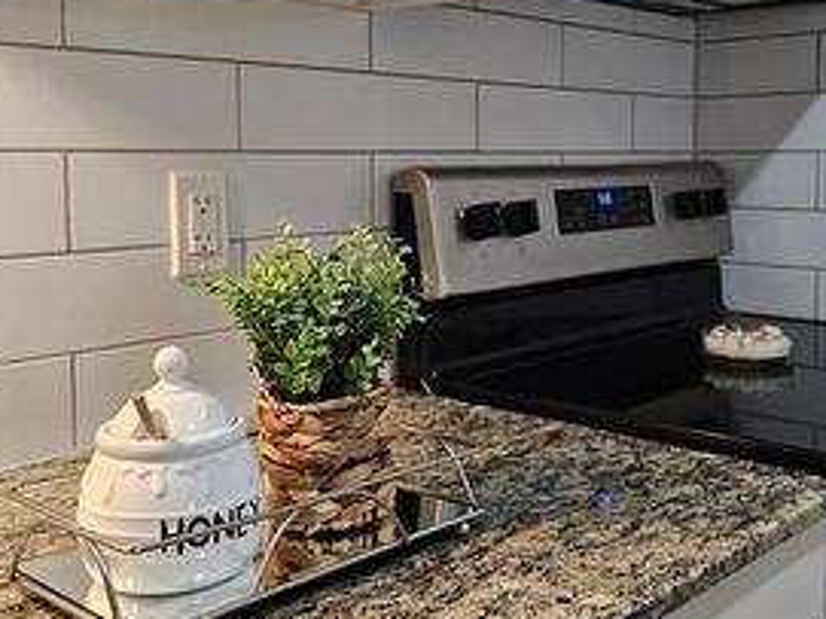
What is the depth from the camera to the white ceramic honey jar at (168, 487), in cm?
71.3
